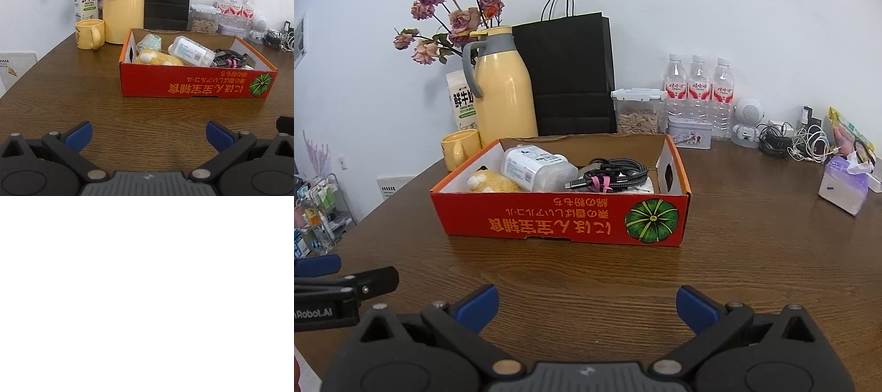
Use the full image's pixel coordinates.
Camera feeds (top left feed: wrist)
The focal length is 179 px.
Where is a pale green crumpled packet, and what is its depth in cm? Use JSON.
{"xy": [150, 41], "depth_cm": 45.5}
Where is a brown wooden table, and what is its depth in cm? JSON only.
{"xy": [79, 95], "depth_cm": 33.0}
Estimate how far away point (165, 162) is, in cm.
21.7
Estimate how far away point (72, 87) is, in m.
0.354
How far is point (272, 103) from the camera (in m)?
0.328
